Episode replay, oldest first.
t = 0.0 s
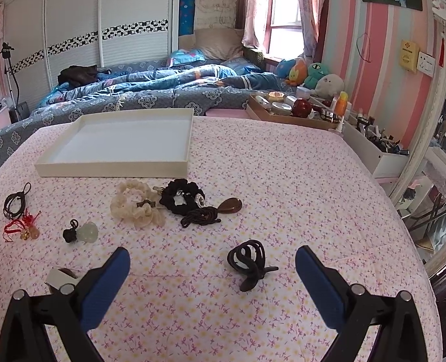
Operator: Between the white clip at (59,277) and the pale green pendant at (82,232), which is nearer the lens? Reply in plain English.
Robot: Out of the pale green pendant at (82,232) and the white clip at (59,277), closest to the camera is the white clip.
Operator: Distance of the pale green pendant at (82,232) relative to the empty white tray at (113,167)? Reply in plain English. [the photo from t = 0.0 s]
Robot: A straight line from the empty white tray at (113,167) to the pale green pendant at (82,232) would be 122 mm long.
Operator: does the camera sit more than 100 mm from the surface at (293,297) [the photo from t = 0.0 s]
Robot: yes
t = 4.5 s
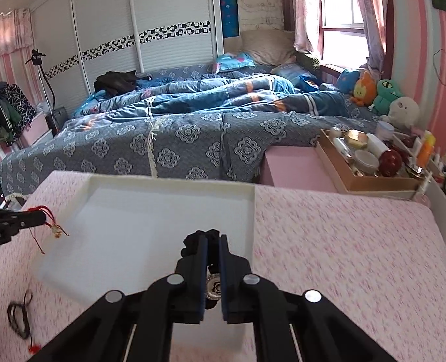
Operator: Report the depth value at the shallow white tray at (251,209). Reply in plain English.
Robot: The camera depth at the shallow white tray at (251,209) is 314 mm.
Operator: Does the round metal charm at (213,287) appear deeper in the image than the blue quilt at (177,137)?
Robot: no
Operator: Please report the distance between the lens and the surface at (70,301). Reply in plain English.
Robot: In camera coordinates, the surface at (70,301) has a depth of 186 mm.
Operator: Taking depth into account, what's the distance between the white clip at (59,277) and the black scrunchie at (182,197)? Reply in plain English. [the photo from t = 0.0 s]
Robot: The distance of the white clip at (59,277) from the black scrunchie at (182,197) is about 204 mm.
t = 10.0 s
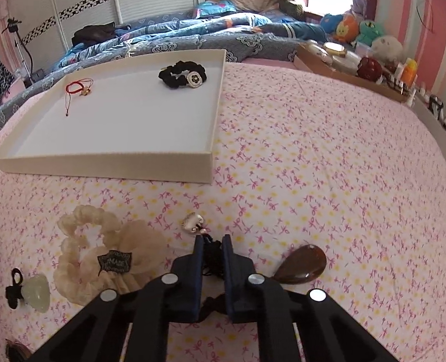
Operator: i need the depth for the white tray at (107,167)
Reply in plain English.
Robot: The white tray at (107,167) lies at roughly 146 mm from the camera.
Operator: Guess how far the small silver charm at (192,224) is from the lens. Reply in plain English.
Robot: The photo places the small silver charm at (192,224) at a depth of 137 mm.
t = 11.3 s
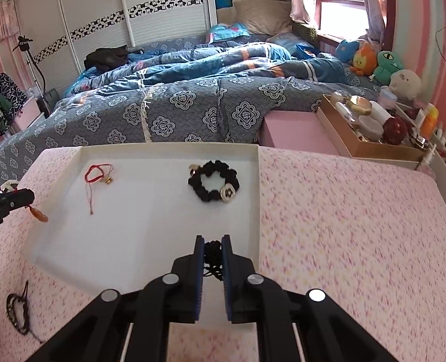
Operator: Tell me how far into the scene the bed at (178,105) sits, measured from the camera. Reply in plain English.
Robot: The bed at (178,105) lies at roughly 582 mm from the camera.
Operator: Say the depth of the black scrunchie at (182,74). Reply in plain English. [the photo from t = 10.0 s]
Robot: The black scrunchie at (182,74) has a depth from the camera of 254 mm.
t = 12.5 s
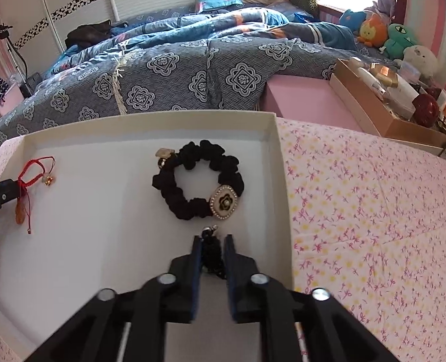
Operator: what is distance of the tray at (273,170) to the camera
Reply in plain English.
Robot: The distance between the camera and the tray at (273,170) comes out to 150 mm.
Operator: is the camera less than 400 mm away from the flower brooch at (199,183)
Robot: yes
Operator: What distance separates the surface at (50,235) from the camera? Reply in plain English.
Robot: The z-distance from the camera to the surface at (50,235) is 132 mm.
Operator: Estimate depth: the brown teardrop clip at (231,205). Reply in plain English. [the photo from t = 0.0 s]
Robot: The photo places the brown teardrop clip at (231,205) at a depth of 285 mm.
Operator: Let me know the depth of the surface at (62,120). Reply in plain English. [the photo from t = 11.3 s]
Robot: Relative to the camera, the surface at (62,120) sits at a depth of 602 mm.
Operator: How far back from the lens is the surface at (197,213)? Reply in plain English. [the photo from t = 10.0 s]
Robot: The camera is separated from the surface at (197,213) by 143 mm.
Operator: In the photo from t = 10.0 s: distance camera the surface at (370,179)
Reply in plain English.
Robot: From the lens, the surface at (370,179) is about 165 mm away.
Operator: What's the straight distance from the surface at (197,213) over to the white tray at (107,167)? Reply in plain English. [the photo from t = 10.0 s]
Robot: Between the surface at (197,213) and the white tray at (107,167), the distance is 85 mm.
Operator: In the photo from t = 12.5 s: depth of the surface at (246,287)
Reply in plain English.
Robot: The surface at (246,287) has a depth from the camera of 75 mm.
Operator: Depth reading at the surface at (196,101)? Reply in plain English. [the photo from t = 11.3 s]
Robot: The camera sees the surface at (196,101) at a depth of 579 mm.
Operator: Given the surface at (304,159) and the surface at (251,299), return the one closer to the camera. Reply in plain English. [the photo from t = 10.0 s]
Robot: Between the surface at (304,159) and the surface at (251,299), the one closer to the camera is the surface at (251,299).
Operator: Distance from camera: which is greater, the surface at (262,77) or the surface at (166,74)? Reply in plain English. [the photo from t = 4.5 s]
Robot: Checking the surface at (262,77) against the surface at (166,74), the farther from the camera turns out to be the surface at (166,74).
